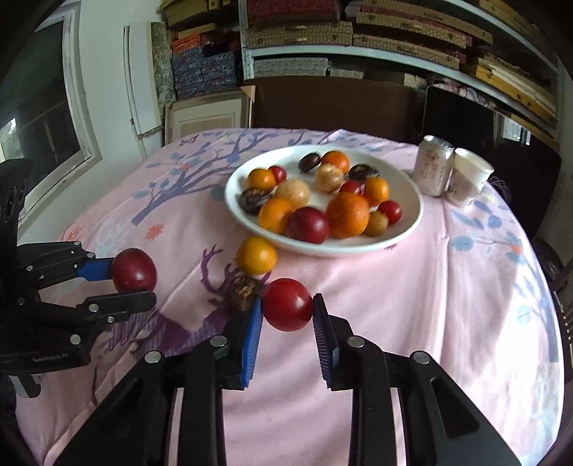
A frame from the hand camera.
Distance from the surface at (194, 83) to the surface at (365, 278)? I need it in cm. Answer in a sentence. The distance is about 156.3 cm.
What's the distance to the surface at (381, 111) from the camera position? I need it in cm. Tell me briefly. Roughly 84.4 cm.
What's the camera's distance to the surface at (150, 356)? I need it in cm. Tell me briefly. Roughly 6.4 cm.
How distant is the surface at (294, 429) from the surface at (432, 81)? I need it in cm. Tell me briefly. ~137.1 cm
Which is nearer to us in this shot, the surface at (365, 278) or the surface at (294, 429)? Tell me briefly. The surface at (294, 429), by the look of it.
